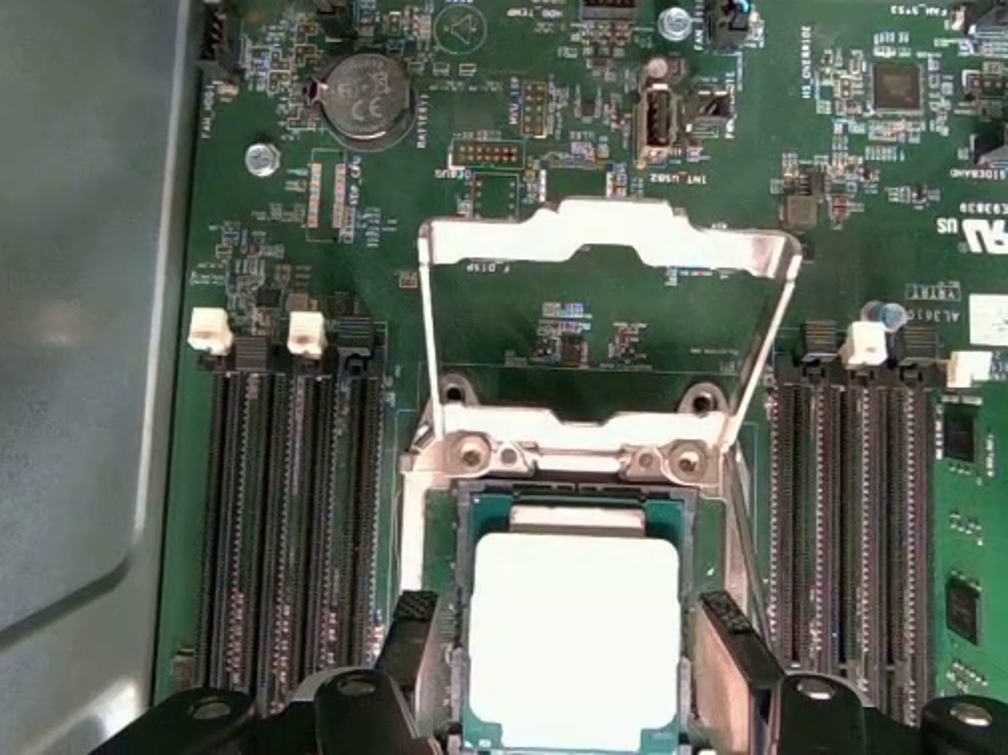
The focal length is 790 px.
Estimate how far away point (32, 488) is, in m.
0.131
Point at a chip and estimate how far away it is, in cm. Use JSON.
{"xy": [963, 600], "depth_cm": 15.5}
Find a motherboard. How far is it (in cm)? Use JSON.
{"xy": [941, 436], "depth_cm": 16.7}
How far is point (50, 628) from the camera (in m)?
0.138
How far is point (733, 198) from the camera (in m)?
0.181
